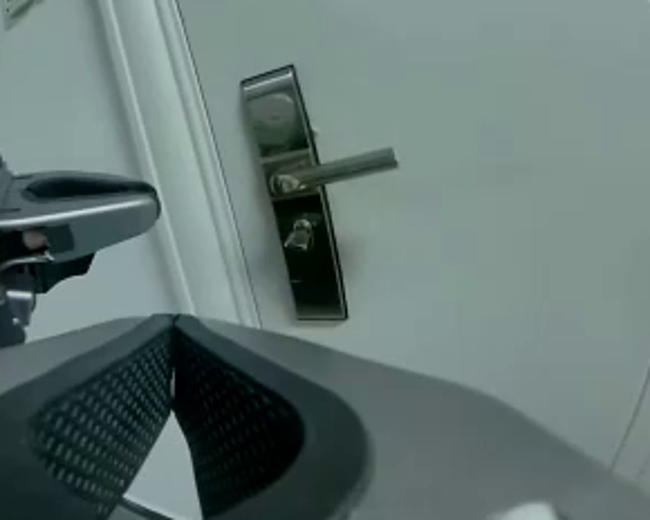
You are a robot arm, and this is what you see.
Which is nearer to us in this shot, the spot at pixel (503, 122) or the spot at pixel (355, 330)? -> The spot at pixel (503, 122)
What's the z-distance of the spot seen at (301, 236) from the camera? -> 448 millimeters
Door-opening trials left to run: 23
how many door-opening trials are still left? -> 23 trials
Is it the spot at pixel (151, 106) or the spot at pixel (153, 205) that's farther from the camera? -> The spot at pixel (151, 106)
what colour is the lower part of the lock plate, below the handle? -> black
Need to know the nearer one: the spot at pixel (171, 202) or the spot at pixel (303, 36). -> The spot at pixel (303, 36)
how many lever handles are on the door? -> one
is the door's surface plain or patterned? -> plain
